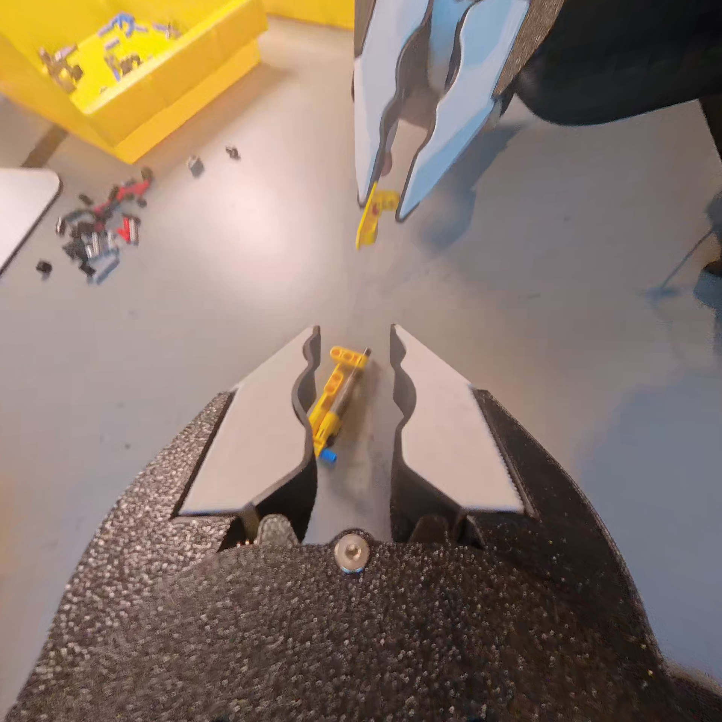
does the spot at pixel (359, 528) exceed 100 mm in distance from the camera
yes
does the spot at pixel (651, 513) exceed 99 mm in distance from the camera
yes
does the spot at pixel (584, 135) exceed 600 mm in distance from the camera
no
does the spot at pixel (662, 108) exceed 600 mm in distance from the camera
no
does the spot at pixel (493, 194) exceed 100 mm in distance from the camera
yes
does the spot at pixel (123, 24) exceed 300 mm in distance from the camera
yes
